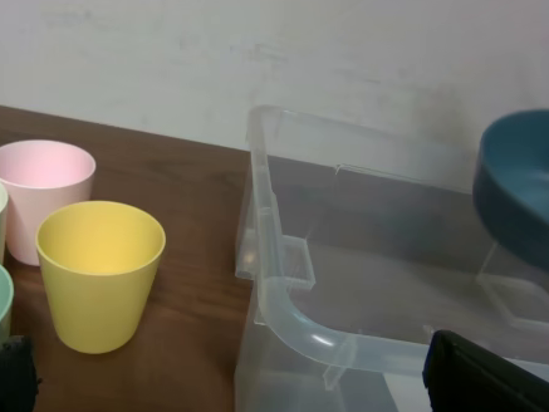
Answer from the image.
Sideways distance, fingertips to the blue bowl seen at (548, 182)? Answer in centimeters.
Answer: Close to 28.0 cm right.
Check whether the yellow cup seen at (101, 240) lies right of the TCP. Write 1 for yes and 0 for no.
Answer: 0
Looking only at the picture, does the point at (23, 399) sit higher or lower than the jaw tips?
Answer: The point at (23, 399) is lower in the picture.
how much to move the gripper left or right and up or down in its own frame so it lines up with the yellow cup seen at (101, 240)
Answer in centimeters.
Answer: Move 8.7 cm left and 7.6 cm down.
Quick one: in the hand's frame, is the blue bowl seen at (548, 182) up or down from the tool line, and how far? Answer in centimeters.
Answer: Move the gripper 5.9 cm down.
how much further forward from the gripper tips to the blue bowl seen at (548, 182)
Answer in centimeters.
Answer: 25.2 cm from the fingertips.
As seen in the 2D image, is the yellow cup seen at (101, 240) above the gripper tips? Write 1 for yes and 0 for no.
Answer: 1.
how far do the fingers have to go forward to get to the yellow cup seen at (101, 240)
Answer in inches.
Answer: 7.2 in in the pointing direction.
